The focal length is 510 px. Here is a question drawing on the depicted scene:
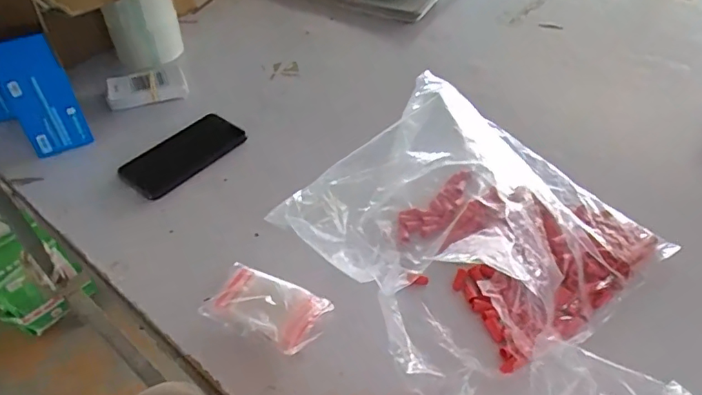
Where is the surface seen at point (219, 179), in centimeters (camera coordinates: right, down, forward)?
(-16.7, -2.2, 64.9)

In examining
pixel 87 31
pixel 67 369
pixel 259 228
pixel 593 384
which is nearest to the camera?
pixel 593 384

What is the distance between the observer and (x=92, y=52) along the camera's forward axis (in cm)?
87.4

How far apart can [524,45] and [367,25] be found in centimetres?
30.0

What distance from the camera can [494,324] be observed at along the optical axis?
498mm

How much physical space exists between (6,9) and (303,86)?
42.3 centimetres

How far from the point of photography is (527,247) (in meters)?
0.455

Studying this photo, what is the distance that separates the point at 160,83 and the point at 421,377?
1.975 ft

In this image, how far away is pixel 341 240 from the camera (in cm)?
56.2

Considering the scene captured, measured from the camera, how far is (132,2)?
2.684 ft

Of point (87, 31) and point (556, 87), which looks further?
point (556, 87)

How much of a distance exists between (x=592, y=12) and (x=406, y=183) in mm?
681

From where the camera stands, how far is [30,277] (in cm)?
128.9

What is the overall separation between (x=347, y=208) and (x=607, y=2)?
835 millimetres

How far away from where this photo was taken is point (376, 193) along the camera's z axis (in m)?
0.606

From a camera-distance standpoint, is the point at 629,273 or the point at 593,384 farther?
the point at 629,273

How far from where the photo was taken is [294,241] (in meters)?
0.590

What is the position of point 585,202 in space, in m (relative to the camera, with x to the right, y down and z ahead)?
(0.275, 0.006, 0.600)

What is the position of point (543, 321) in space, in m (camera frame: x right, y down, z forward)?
(0.167, 0.108, 0.444)

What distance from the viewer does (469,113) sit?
1.940 feet

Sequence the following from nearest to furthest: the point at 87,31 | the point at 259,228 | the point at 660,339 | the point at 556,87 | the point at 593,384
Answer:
the point at 593,384 < the point at 660,339 < the point at 259,228 < the point at 87,31 < the point at 556,87

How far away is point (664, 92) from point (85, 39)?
95.2cm

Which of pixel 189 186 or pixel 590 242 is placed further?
pixel 189 186
